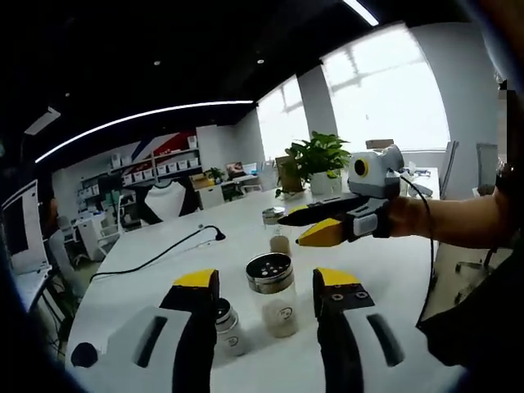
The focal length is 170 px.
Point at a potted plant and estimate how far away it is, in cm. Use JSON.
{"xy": [319, 157], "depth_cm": 92.1}
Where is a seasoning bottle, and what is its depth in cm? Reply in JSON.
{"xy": [230, 335], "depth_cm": 14.9}
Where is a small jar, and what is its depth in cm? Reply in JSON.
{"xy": [270, 270], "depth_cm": 17.6}
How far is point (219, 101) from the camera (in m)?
3.392
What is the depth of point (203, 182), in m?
2.971
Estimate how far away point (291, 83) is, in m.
2.996
